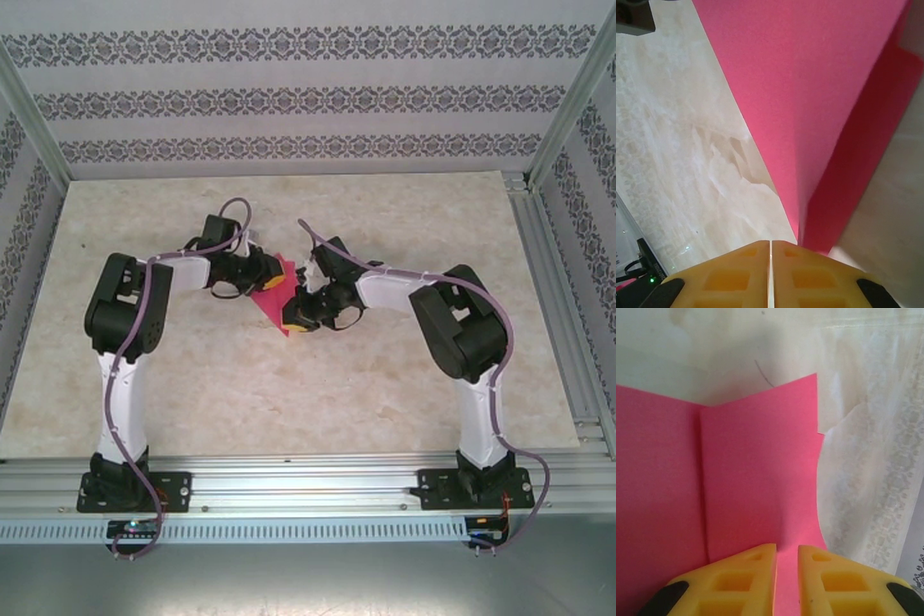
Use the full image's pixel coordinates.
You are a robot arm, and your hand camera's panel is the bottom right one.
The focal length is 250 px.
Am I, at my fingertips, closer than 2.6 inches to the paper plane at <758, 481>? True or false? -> true
